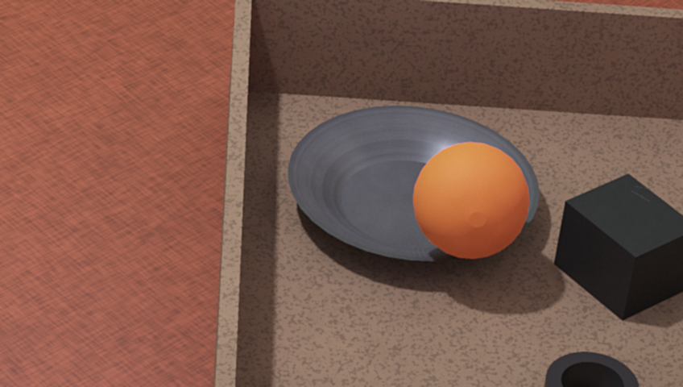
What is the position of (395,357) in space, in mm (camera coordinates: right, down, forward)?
(28, 85, 1215)

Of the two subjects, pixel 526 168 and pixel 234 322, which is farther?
pixel 526 168

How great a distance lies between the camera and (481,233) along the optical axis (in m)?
1.22

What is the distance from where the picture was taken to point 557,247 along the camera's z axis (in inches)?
50.31

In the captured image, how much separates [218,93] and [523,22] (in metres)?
0.18

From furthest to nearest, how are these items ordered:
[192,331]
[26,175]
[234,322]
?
[26,175] > [192,331] > [234,322]

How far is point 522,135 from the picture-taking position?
137.8cm

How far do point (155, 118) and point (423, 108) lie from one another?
15.5cm

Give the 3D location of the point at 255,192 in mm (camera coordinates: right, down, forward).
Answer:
(-48, -1, 1314)

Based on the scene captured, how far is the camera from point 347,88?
1388 mm

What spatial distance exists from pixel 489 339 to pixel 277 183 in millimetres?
166

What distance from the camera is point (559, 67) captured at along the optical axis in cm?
138.0

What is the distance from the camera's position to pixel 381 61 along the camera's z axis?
1.38 meters

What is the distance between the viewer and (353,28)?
136.2 cm

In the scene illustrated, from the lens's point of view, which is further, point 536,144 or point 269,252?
point 536,144

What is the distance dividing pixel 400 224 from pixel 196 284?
12.2 cm

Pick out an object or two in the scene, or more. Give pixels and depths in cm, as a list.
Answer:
- block (622, 246): 123.3 cm

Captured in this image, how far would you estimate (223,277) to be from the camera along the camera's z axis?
114.1 cm
